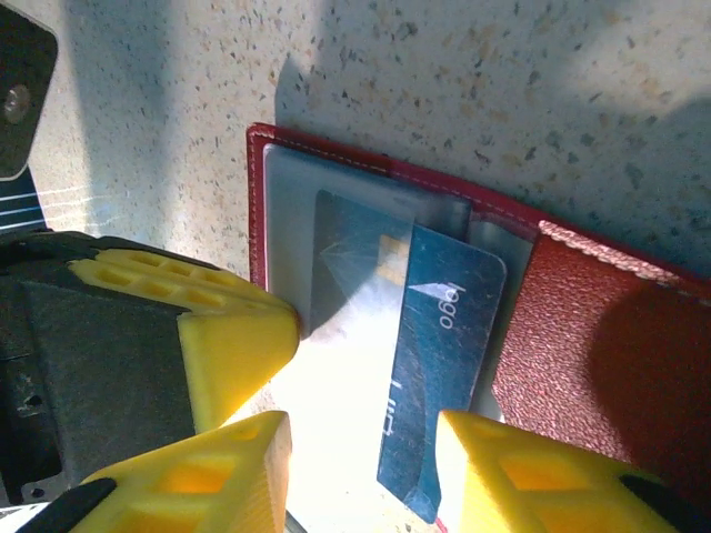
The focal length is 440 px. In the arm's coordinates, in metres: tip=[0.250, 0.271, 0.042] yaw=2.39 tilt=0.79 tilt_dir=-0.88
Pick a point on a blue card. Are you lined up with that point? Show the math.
Blue card: at (439, 368)
Spot straight below the gripper: (430, 385)
Gap right in the picture: about 0.002 m
Gap up in the picture: about 0.006 m
Picture right, in the arm's axes = (cos(yaw), sin(yaw)) = (cos(2.39), sin(2.39)) = (-0.731, 0.683)
Picture up, in the arm's axes = (-sin(yaw), cos(yaw)) = (-0.683, -0.731)
Move = gap right * picture right + gap up * picture up = 0.002 * (-0.731, 0.683) + 0.006 * (-0.683, -0.731) = (-0.006, -0.003) m
New position = tip + move = (0.250, 0.271) + (-0.006, -0.003) = (0.244, 0.268) m
Distance to move = sqrt((-0.006)^2 + (-0.003)^2) = 0.007 m
Lined up (within 0.02 m)? 0.007 < 0.02, so yes
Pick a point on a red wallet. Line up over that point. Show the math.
Red wallet: at (600, 332)
Spot straight below the gripper: (430, 385)
Gap right in the picture: about 0.033 m
Gap up in the picture: about 0.026 m
Picture right, in the arm's axes = (cos(yaw), sin(yaw)) = (cos(2.39), sin(2.39)) = (-0.731, 0.683)
Picture up, in the arm's axes = (-sin(yaw), cos(yaw)) = (-0.683, -0.731)
Move = gap right * picture right + gap up * picture up = 0.033 * (-0.731, 0.683) + 0.026 * (-0.683, -0.731) = (-0.042, 0.004) m
New position = tip + move = (0.250, 0.271) + (-0.042, 0.004) = (0.208, 0.275) m
Distance to move = sqrt((-0.042)^2 + 0.004^2) = 0.042 m
Lined up before the move (within 0.02 m)? 0.042 >= 0.02, so no
